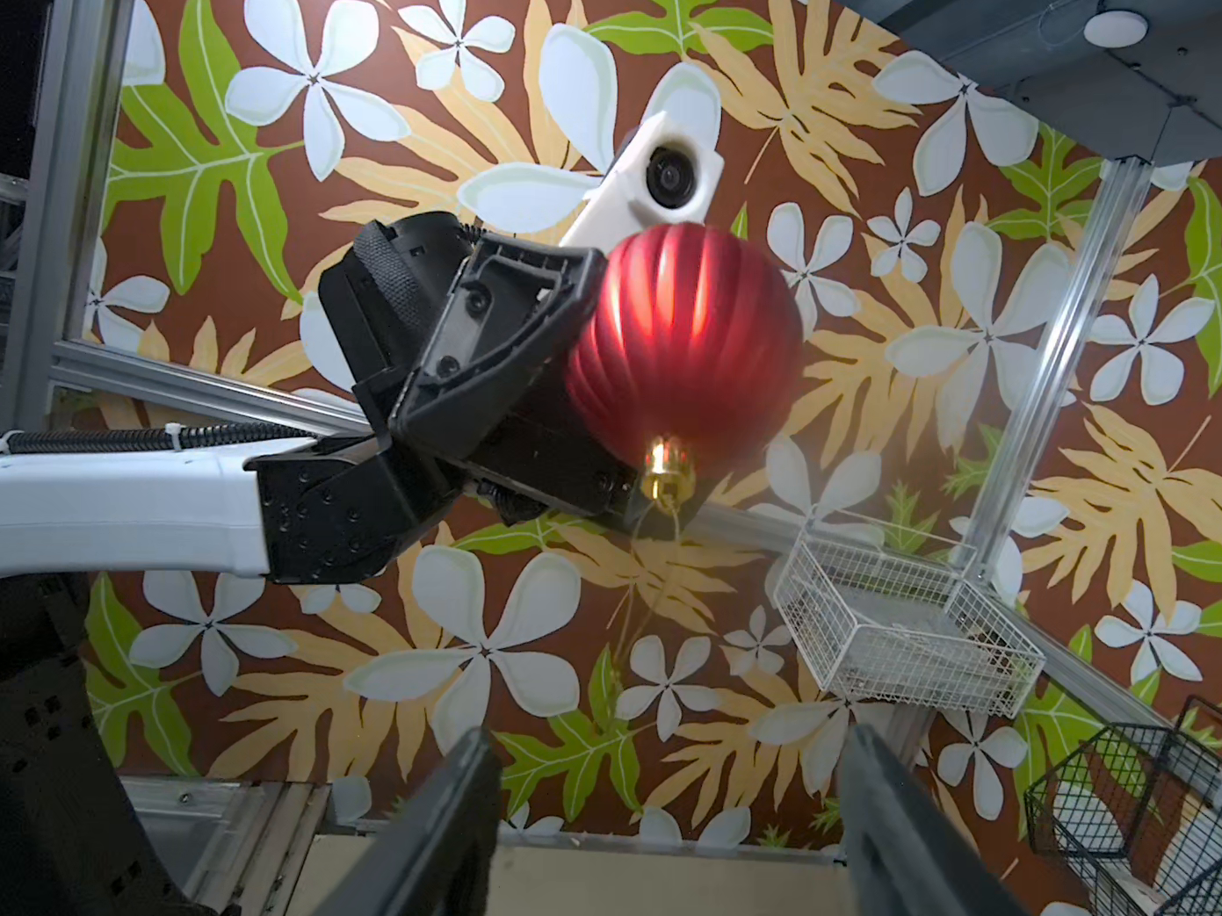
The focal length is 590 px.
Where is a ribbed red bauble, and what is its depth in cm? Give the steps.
Pixel: (685, 355)
Edges: (594, 435), (775, 267)
Span in the image = sqrt((775 - 594)^2 + (435 - 267)^2) = 247 px
Physical span ≈ 5.3 cm
Depth = focal length * physical span / span in the image = 590 * 5.3 / 247 = 12.7 cm
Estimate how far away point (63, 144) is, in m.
0.472
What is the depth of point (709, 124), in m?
0.609
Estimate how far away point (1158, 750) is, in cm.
54.7
